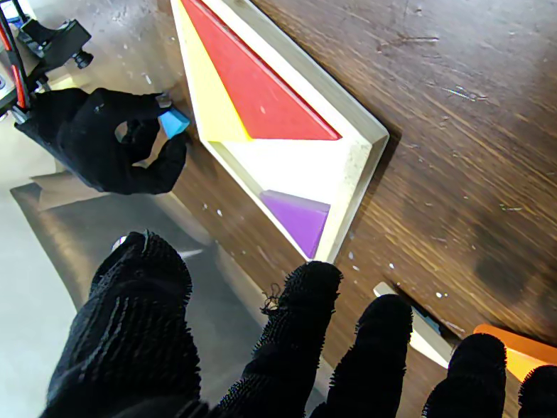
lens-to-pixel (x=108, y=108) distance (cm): 35.8
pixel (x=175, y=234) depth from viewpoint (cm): 67.1
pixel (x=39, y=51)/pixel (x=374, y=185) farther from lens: pixel (x=39, y=51)
